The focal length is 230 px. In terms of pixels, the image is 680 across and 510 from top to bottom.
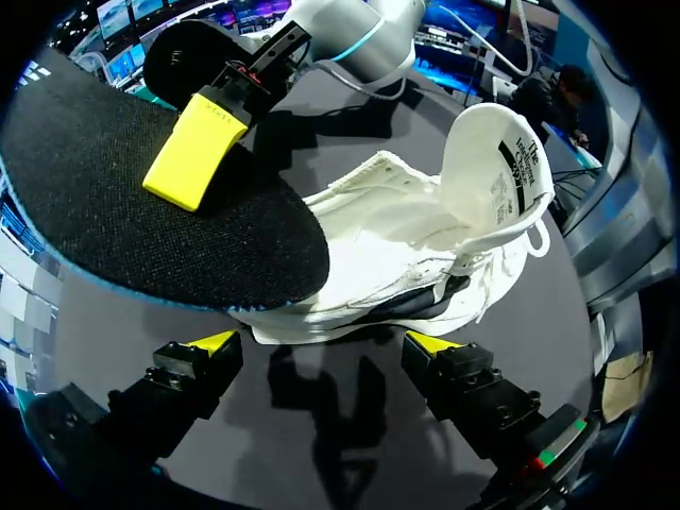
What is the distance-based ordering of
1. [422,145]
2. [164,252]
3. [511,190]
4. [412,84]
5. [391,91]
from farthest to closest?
[412,84]
[391,91]
[422,145]
[511,190]
[164,252]

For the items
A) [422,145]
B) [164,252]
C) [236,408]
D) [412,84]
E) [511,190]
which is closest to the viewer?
[164,252]

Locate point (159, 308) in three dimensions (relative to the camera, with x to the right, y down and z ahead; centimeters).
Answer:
(-19.7, 6.2, 19.4)

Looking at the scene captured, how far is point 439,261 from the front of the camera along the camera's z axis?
101 mm

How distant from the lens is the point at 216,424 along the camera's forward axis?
0.466 feet

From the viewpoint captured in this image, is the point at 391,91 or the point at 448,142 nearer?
the point at 448,142

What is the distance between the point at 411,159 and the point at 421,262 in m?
0.25

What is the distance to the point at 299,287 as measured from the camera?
88mm

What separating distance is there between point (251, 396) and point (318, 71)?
75.2 centimetres

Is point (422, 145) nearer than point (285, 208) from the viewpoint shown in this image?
No

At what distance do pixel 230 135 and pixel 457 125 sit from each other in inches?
3.85

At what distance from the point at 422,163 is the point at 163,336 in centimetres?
39.6

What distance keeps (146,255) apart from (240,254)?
3.3 cm

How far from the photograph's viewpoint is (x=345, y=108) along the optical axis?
1.200 ft

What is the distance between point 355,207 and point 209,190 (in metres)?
0.09

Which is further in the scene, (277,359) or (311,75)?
(311,75)

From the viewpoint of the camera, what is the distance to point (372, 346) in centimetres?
18.1

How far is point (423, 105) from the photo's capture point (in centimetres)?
38.7

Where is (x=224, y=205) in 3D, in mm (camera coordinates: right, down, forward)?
(-40, -18, 75)

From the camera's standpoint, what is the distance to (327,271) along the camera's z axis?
113 millimetres

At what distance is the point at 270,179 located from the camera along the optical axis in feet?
0.34

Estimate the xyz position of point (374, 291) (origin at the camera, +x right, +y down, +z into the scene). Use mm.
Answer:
(20, 18, 105)

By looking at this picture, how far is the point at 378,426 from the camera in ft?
0.48
